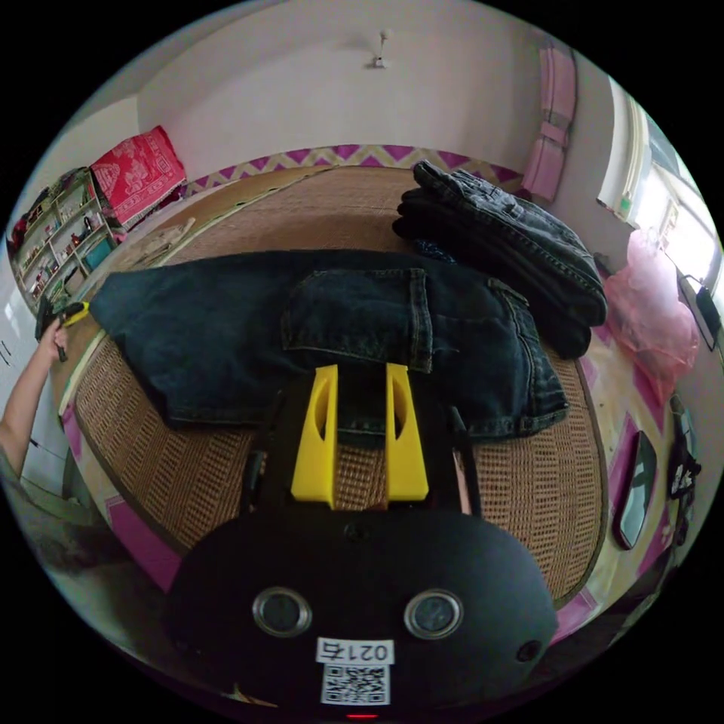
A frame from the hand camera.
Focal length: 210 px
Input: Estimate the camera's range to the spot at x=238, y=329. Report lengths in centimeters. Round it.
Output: I'd estimate 25 cm.
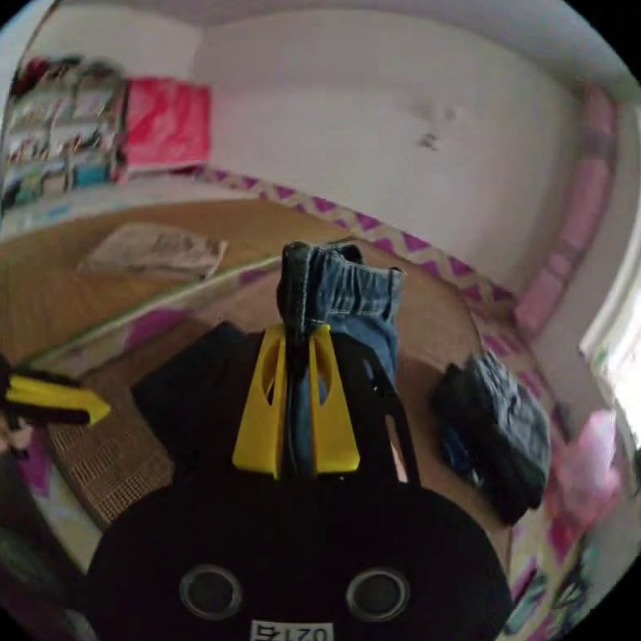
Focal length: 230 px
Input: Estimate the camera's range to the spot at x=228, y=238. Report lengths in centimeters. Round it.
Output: I'd estimate 105 cm.
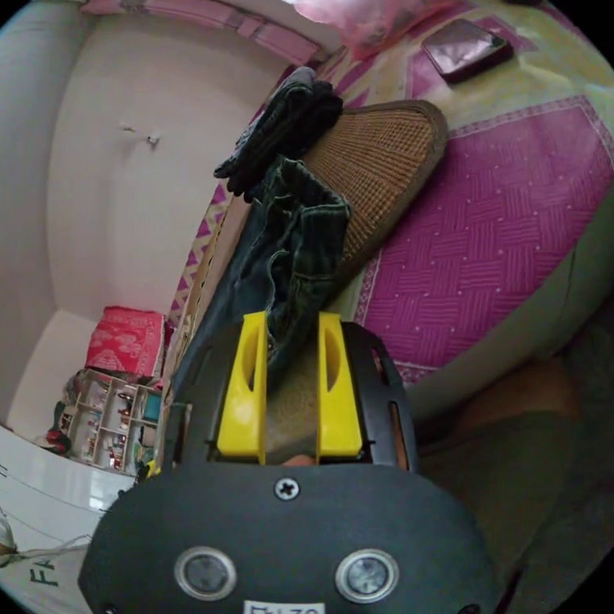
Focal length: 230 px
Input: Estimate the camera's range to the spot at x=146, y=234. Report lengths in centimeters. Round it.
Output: I'd estimate 217 cm.
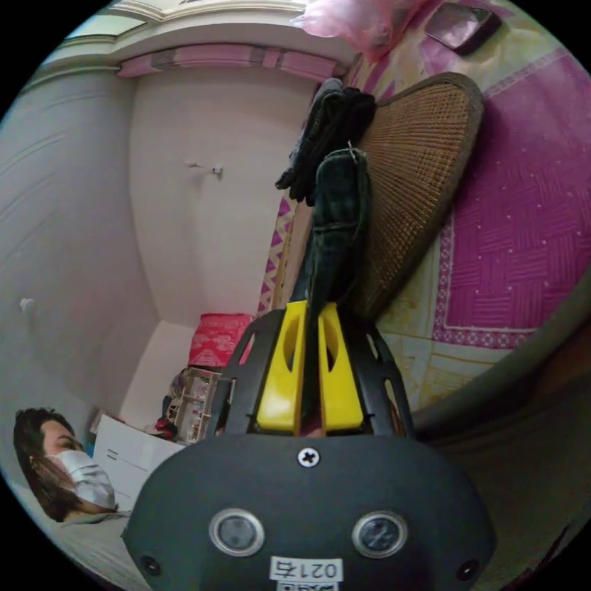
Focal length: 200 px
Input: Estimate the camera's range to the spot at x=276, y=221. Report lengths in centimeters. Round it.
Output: I'd estimate 239 cm.
